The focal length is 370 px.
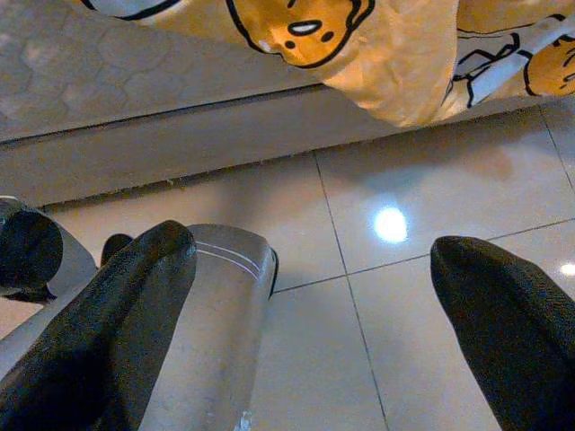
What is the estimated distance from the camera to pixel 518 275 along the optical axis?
0.238 feet

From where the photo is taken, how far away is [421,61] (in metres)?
0.368

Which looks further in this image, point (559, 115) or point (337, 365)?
point (559, 115)

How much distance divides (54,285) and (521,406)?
0.434 meters

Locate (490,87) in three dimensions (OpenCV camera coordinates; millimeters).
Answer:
(305, -186, 541)

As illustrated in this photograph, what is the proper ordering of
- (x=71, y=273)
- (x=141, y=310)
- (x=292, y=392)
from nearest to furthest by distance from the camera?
1. (x=141, y=310)
2. (x=71, y=273)
3. (x=292, y=392)

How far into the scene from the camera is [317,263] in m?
0.706

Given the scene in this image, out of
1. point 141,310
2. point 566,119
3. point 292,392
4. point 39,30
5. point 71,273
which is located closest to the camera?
point 141,310

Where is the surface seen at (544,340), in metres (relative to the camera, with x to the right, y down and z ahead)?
(0.044, 0.022, 0.062)

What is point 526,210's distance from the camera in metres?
0.755

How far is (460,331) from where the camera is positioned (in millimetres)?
91

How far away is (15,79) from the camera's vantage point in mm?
374

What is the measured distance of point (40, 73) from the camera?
373 mm

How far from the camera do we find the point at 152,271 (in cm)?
7.4

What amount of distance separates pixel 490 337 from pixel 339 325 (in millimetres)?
628

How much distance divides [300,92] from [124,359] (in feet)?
1.593

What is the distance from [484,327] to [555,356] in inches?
0.77

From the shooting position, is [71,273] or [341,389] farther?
[341,389]

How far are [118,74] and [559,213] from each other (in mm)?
846

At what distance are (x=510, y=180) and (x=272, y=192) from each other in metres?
0.503

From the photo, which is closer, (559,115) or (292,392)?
(292,392)

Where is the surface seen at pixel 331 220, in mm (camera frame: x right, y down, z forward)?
(91, 16, 725)

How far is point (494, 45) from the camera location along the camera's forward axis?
1.515 ft
